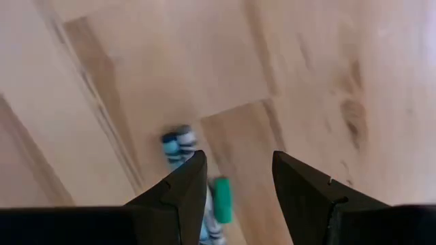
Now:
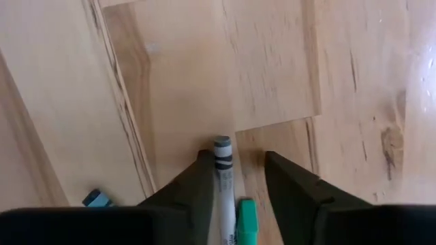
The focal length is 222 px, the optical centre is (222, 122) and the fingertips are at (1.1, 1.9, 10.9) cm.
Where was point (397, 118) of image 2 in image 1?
[355, 89]
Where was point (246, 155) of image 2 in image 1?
[213, 139]
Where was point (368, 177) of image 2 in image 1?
[335, 148]
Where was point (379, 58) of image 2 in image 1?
[327, 34]
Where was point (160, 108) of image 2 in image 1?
[130, 107]
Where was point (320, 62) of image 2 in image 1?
[269, 47]
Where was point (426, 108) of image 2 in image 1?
[383, 76]
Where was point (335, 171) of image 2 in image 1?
[300, 145]
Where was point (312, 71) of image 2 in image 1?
[263, 56]
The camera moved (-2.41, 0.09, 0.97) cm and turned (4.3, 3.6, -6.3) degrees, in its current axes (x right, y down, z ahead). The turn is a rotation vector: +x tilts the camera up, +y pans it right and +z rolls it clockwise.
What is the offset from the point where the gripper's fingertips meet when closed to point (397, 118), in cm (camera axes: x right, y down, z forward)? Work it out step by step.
Match in image 1: (355, 89)
Lens distortion: small
Without the rotation = (355, 89) rotated by (-4.3, -3.6, 6.3) degrees = (338, 120)
Shift in x = 338 - 397 = -59 px
Pixels from centre = 338 - 222 = 116 px
Depth = (focal length · move right - pixels from centre · move ahead) / shift = (222 · (-2.41) - 116 · 0.97) / (-59) = (-535.02 - 112.52) / (-59) = -647.54 / (-59) = 11.0 cm
Right of the camera = (x - centre x) · depth / focal length = (397 - 222) · 11.0 / 222 = 8.7 cm
Down from the camera = (y - centre y) · depth / focal length = (118 - 122) · 11.0 / 222 = -0.2 cm
From the fingertips = (right, down, depth) - fingertips = (8.7, -0.2, 11.0) - (1.1, 1.9, 10.9) = (7.6, -2.1, 0.1) cm
Is that point where the fingertips would close? no
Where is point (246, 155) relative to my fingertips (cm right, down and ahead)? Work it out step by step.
Match in image 1: (213, 139)
Lens distortion: small
Without the rotation = (213, 139) rotated by (-4.3, -3.6, 6.3) degrees = (196, 154)
Shift in x = 196 - 246 = -50 px
Pixels from centre = 196 - 222 = -26 px
Depth = (focal length · move right - pixels from centre · move ahead) / shift = (222 · (-2.41) - (-26) · 0.97) / (-50) = (-535.02 - (-25.22)) / (-50) = -509.8 / (-50) = 10.2 cm
Right of the camera = (x - centre x) · depth / focal length = (246 - 222) · 10.2 / 222 = 1.1 cm
Down from the camera = (y - centre y) · depth / focal length = (155 - 122) · 10.2 / 222 = 1.5 cm
From the fingertips = (right, down, depth) - fingertips = (1.1, 1.5, 10.2) - (1.1, 1.9, 10.9) = (0.0, -0.4, -0.7) cm
Is that point where the fingertips would close? yes
